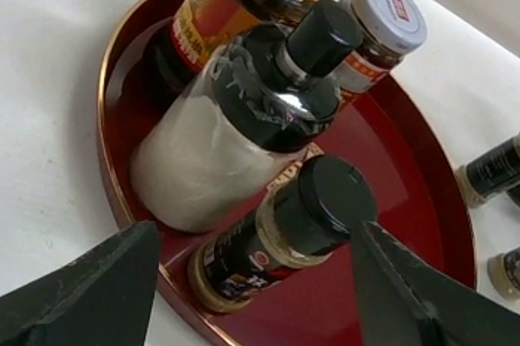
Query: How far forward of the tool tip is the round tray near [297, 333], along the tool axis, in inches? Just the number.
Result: 2.2
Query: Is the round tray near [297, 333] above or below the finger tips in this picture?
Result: below
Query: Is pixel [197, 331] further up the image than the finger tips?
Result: no
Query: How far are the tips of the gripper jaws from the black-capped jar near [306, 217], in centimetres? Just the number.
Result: 8.7
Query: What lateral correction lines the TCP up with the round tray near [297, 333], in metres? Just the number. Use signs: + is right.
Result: +0.020
